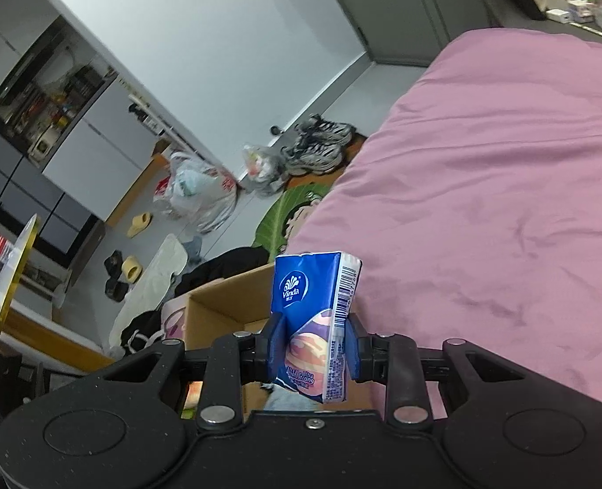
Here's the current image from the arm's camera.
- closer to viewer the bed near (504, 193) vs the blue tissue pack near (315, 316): The blue tissue pack.
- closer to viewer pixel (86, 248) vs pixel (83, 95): Pixel (83, 95).
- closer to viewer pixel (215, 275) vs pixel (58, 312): Pixel (215, 275).
